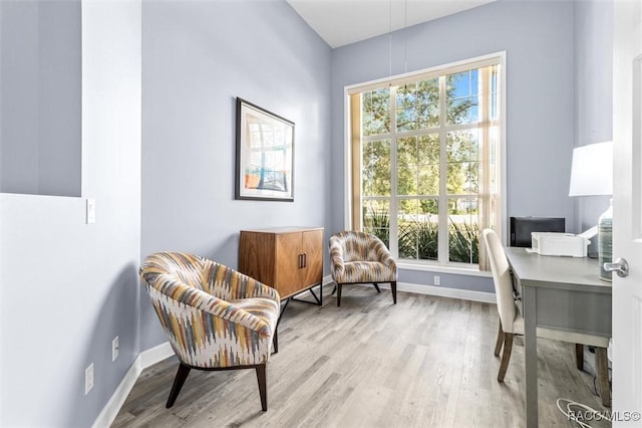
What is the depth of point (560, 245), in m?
1.927
